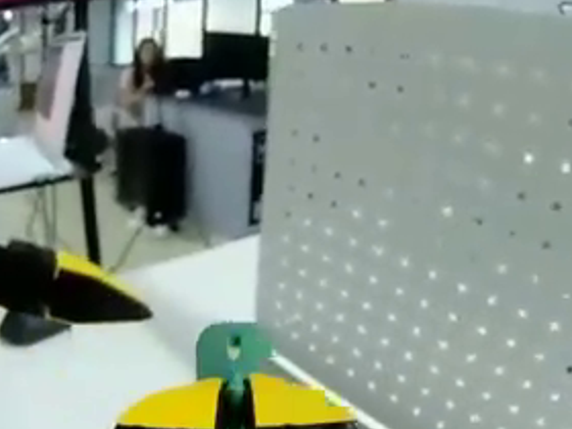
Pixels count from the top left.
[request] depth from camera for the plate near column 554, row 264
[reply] 24.5 cm
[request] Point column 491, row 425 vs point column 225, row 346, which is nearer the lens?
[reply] point column 225, row 346
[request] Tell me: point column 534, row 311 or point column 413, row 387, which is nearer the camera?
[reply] point column 534, row 311
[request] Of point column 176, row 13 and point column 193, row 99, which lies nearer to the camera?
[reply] point column 193, row 99
